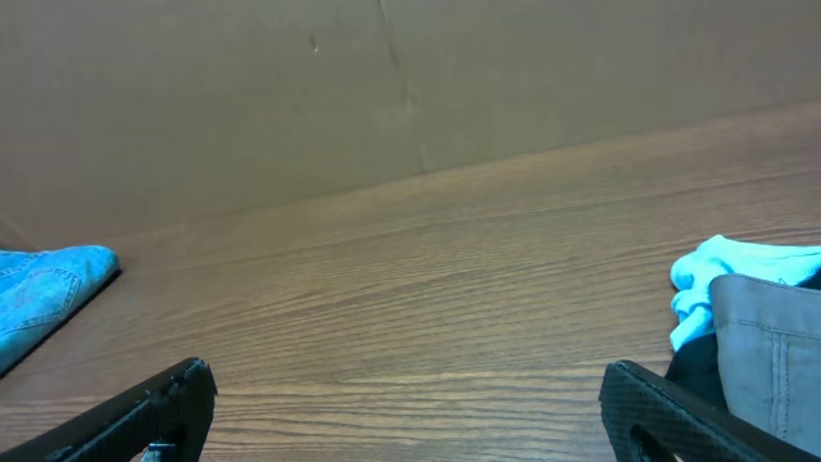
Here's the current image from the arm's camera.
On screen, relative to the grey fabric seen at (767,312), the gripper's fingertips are lower.
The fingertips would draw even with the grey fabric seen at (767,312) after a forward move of 12 cm.
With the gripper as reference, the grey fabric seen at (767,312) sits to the right.
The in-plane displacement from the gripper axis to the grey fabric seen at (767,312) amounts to 21 cm right and 7 cm down.
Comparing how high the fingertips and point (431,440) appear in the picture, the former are higher.
